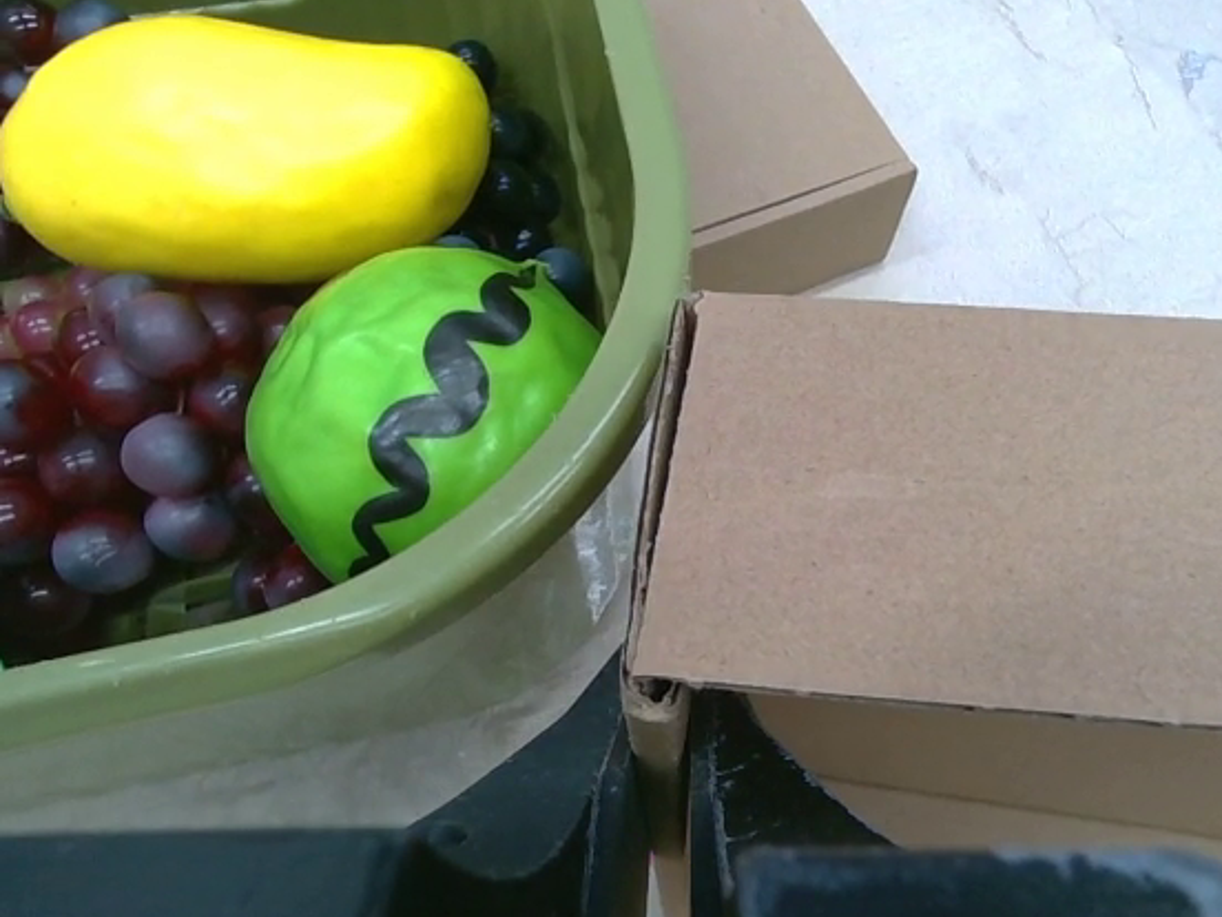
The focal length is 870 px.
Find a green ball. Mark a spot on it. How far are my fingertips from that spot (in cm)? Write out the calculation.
Where the fingertips would meet: at (674, 668), depth ≈ 14.8 cm
Green ball: at (421, 373), depth ≈ 16.3 cm
Ahead = object depth - fingertip depth = 16.3 - 14.8 = 1.5 cm
Right of the fingertips ≈ -4.9 cm
Down from the fingertips ≈ -5.3 cm
Straight-line distance = √(ahead² + right² + down²) = √(1.5² + (-4.9)² + (-5.3)²) = 7.4 cm
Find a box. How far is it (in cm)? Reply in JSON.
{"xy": [1070, 572], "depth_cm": 10.1}
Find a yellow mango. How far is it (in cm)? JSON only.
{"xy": [184, 147], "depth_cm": 20.5}
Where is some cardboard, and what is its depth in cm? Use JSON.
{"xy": [800, 176], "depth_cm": 28.6}
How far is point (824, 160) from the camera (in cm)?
28.9
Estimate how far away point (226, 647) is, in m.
0.108
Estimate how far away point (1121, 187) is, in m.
0.357
